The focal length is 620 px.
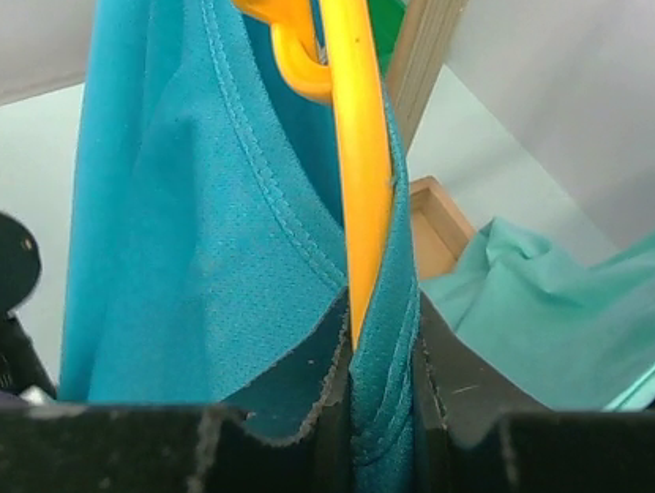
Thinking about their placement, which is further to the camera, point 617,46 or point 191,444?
point 617,46

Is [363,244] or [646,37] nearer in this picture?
[363,244]

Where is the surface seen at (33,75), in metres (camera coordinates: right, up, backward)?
(-0.382, 0.224, -0.834)

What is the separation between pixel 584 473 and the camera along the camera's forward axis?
32 millimetres

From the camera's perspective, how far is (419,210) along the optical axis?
76.3 cm

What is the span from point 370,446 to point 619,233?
0.78 m

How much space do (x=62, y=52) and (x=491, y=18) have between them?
57.2cm

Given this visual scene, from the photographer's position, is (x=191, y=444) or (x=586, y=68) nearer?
(x=191, y=444)

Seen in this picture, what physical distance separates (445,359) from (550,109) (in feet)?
2.54

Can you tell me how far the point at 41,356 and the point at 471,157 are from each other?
0.57 meters

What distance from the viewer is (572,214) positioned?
808mm

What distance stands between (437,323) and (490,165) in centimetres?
75.8

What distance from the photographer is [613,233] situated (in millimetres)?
785

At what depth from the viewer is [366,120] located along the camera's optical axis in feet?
0.35

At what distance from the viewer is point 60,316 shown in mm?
646

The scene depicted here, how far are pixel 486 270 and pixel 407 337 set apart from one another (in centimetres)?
55.4

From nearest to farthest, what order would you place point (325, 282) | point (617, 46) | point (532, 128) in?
point (325, 282), point (617, 46), point (532, 128)

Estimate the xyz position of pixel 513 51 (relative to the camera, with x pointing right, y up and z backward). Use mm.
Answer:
(252, 264, -805)

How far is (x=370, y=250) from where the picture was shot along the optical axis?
10.5 centimetres

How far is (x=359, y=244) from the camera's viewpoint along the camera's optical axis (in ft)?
0.35

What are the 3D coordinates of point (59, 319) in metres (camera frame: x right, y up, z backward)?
(-0.266, -0.073, -0.645)

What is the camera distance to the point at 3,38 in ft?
2.54

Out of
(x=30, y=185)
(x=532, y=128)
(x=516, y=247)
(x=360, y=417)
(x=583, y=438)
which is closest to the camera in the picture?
(x=583, y=438)
